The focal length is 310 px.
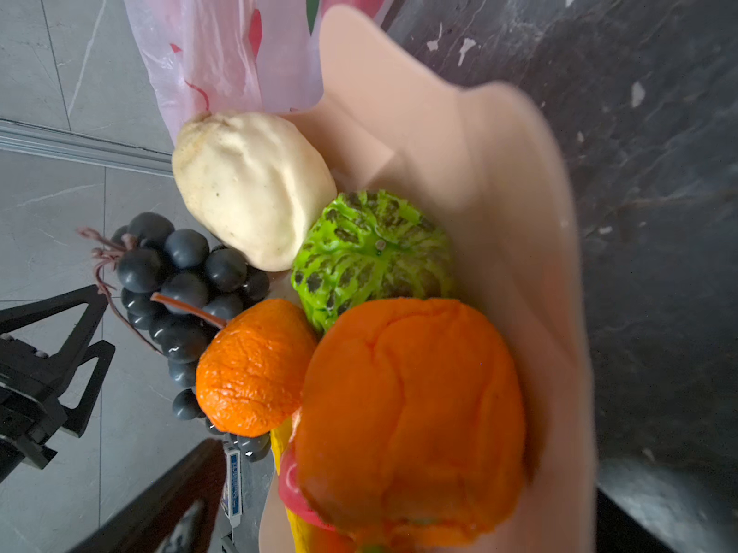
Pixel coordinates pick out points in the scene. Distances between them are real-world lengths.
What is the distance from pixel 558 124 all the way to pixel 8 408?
1.184ft

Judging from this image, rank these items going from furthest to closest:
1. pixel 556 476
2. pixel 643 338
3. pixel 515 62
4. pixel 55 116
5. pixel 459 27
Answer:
pixel 55 116 > pixel 459 27 > pixel 515 62 > pixel 643 338 > pixel 556 476

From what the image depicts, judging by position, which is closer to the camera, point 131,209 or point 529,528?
point 529,528

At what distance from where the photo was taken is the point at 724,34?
0.084m

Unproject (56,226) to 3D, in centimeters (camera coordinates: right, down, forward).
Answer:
(-57.9, -8.8, 58.6)

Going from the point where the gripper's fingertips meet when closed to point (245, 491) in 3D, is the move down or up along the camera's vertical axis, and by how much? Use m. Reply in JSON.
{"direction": "down", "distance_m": 0.249}

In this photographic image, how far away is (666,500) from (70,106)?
2.810ft

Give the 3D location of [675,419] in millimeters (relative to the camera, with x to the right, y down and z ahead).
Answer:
(92, 40, 91)

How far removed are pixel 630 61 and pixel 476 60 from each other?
2.53 inches

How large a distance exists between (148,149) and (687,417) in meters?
0.881

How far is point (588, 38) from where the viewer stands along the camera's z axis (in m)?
0.109

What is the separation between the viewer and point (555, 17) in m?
0.118

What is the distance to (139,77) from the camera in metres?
0.535

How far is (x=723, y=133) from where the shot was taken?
0.275 feet

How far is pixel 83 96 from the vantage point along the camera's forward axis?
551mm

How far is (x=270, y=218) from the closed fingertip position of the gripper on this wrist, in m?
0.089

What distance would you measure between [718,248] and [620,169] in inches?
1.34

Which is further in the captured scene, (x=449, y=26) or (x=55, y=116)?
(x=55, y=116)

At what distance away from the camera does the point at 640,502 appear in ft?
0.322

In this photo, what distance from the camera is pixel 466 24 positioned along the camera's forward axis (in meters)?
0.149

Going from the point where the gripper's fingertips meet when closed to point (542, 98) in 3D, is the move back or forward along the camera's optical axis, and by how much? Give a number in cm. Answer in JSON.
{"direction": "forward", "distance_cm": 2.7}

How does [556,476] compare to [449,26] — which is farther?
[449,26]

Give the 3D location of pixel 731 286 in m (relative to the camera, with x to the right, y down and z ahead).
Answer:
(0.099, 0.003, 0.083)

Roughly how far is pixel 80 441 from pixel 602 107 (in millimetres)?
763

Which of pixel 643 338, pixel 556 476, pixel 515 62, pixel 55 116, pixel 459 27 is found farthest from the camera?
pixel 55 116

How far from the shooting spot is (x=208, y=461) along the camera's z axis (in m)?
0.081

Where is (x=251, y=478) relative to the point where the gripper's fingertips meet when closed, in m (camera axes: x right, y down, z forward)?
(-0.164, 0.214, 0.342)
